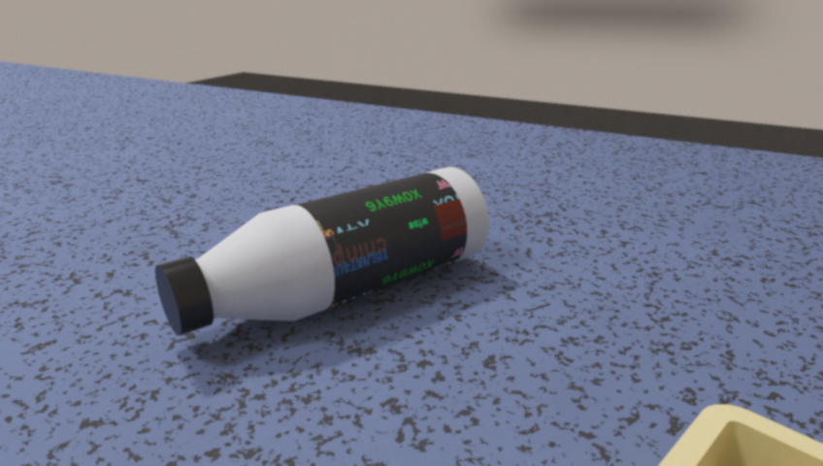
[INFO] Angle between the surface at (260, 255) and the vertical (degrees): 43
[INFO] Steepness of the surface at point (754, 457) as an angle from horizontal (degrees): 90
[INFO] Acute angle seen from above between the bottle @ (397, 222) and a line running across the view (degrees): 37
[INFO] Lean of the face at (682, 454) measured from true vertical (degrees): 90
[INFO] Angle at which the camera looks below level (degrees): 24
